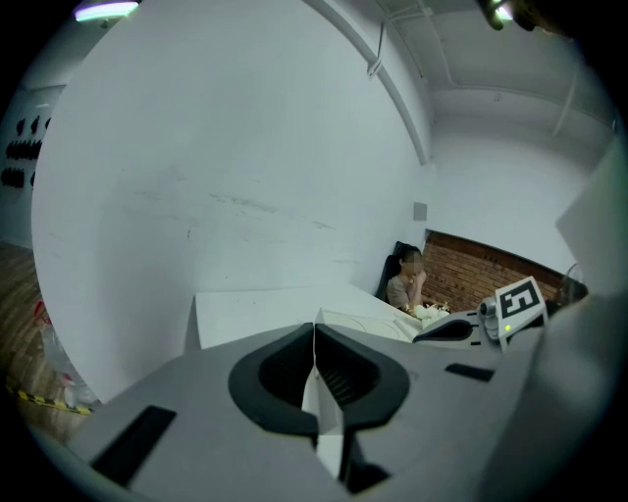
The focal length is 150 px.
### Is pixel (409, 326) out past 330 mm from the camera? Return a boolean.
True

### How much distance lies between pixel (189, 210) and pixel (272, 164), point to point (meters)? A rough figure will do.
Straight line: 0.28 m.

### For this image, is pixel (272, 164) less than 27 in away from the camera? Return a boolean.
True

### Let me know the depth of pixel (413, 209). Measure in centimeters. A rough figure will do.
I'd say 148 cm.

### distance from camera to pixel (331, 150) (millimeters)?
The camera is 549 mm from pixel (331, 150).

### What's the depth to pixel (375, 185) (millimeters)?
Its depth is about 824 mm.

